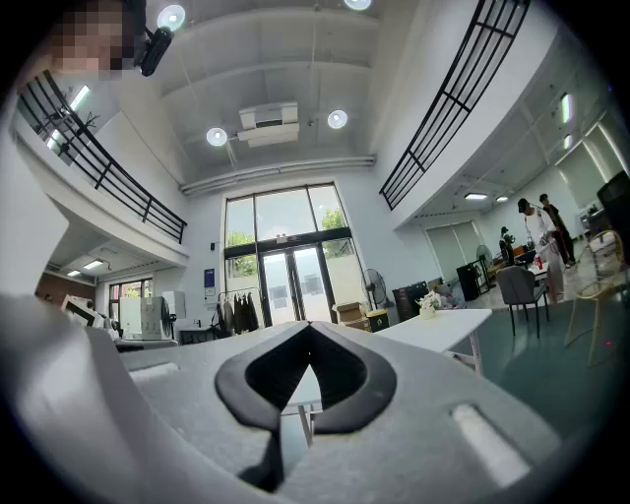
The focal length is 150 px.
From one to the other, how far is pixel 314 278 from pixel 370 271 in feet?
4.356

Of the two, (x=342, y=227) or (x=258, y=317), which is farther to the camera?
(x=342, y=227)

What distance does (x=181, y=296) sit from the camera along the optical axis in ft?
9.292

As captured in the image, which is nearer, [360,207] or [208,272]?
[208,272]

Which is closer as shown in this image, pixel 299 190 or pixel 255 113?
pixel 255 113

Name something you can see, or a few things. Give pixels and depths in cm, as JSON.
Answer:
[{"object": "table", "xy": [433, 331], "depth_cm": 60.0}]

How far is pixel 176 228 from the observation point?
324.4cm

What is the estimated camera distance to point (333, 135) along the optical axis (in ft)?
13.551

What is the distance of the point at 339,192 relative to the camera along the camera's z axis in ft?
13.549

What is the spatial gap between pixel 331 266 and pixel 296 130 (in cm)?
363.6

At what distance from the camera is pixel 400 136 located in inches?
109.97

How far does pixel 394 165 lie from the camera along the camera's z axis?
3.336 meters

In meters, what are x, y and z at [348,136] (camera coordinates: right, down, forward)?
(1.249, -3.713, 4.189)

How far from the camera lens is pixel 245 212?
13.450ft

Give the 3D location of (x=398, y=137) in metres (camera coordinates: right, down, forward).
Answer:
(2.147, -2.744, 2.872)

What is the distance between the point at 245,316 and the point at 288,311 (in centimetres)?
100.4

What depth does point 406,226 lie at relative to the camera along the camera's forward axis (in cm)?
379.5

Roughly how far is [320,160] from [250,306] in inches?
163.05
